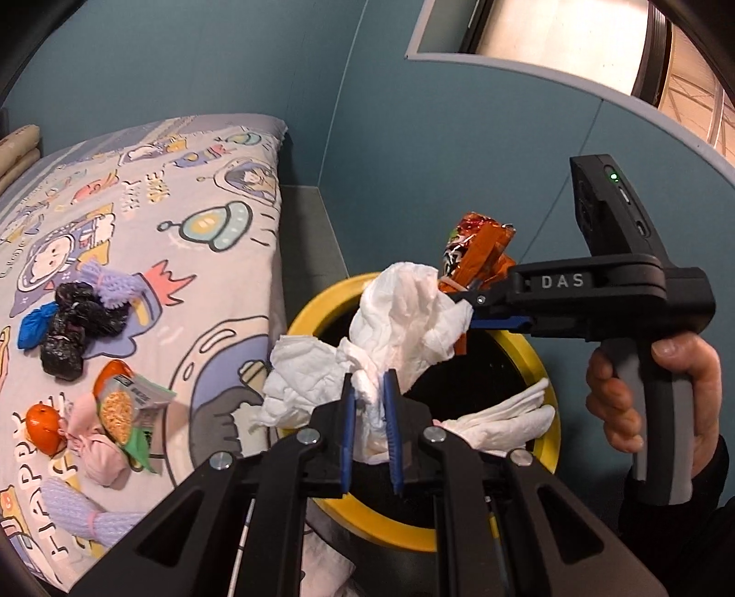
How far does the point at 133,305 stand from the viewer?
10.33 inches

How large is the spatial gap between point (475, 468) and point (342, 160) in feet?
4.59

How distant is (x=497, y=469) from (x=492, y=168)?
1.621 feet

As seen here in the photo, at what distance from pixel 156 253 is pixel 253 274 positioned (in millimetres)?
169

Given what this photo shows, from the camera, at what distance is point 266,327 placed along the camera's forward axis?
12.05 inches

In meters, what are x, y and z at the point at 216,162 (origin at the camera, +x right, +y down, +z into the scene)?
(-0.392, -0.387, 0.578)

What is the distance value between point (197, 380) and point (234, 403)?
45 mm

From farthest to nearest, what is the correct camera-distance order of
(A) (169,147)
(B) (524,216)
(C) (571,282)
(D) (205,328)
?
1. (A) (169,147)
2. (B) (524,216)
3. (D) (205,328)
4. (C) (571,282)

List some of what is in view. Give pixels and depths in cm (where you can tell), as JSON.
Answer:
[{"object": "noodle packet", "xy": [124, 404]}, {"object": "blue scrap", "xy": [32, 326]}, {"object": "cartoon-print sheet", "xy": [193, 193], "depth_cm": 45.7}, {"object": "orange", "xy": [44, 427]}, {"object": "yellow-rimmed black bin", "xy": [317, 308], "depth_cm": 24.4}, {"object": "wrapper", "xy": [478, 248], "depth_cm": 19.0}]

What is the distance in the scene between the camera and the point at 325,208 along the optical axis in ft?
4.91

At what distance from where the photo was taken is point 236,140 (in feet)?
2.37

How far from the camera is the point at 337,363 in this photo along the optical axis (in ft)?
0.38

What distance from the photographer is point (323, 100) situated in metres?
1.25

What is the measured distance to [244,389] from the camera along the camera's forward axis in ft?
0.80

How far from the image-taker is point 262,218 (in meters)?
0.47

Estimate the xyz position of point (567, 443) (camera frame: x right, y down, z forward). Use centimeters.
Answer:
(27.7, 18.2, 28.9)

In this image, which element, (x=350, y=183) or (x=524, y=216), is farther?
(x=350, y=183)

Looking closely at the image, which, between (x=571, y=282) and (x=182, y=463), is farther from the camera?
(x=182, y=463)
